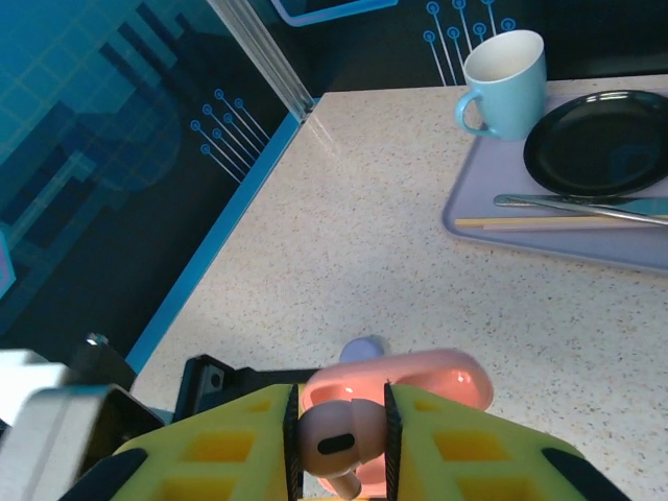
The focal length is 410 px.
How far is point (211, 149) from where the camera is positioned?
0.734m

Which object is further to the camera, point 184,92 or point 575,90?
point 184,92

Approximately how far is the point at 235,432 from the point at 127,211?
0.663 metres

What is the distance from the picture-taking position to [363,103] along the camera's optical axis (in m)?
0.717

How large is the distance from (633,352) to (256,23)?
729 millimetres

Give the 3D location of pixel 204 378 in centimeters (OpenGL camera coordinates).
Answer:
(-5.7, -5.4, -17.8)

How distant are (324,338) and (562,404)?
0.849 ft

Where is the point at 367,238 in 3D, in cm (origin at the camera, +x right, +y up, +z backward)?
(4.3, 2.2, -54.9)

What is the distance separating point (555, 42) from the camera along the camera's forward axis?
1.632ft

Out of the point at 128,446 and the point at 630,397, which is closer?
the point at 128,446

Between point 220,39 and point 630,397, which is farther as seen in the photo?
point 220,39

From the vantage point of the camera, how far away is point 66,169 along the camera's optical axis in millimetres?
572

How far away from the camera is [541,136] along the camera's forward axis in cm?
47.2

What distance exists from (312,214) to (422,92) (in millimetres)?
267

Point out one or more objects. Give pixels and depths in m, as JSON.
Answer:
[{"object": "earbud", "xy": [334, 438], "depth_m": 0.081}]

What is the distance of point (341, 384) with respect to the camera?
0.129 metres

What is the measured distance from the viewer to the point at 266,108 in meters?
0.805

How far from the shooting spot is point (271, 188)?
2.355 ft
